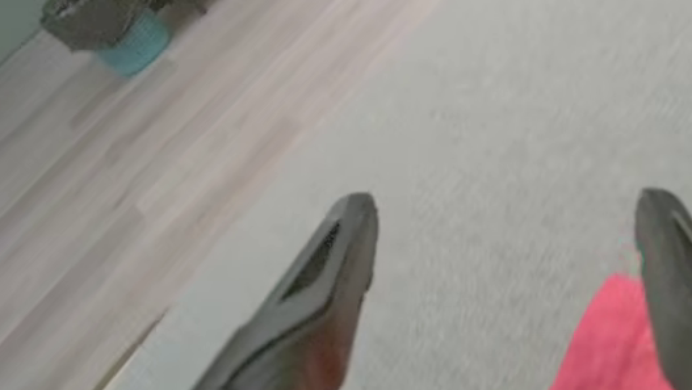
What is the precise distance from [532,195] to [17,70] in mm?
2866

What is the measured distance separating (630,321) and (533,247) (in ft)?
0.341

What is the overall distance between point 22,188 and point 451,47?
171.2cm

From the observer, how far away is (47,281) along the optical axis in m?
1.490

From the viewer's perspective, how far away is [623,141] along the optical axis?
0.280 meters

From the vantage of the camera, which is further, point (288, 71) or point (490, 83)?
point (288, 71)

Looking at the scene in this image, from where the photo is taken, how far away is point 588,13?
0.351 metres

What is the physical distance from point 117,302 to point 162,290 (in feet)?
0.375

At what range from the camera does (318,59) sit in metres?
1.357

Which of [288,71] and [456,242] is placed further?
[288,71]

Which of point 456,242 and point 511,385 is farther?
point 456,242

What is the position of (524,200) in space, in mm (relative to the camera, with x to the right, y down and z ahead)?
(83, 4, 299)

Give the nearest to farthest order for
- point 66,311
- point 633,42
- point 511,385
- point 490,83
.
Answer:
point 511,385
point 633,42
point 490,83
point 66,311

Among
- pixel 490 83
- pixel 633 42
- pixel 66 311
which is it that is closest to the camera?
pixel 633 42

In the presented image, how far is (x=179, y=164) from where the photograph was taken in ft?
4.750

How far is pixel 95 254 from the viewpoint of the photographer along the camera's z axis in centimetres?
144.5

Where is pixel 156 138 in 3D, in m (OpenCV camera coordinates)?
(-0.415, -0.133, 1.594)

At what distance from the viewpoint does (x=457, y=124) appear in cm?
36.7

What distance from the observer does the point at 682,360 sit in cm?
7.7

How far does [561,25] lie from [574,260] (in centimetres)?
16.4

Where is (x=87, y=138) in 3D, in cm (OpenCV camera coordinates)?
(-65.0, -15.3, 185.1)

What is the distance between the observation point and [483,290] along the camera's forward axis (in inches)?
11.26

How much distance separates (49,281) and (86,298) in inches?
6.84
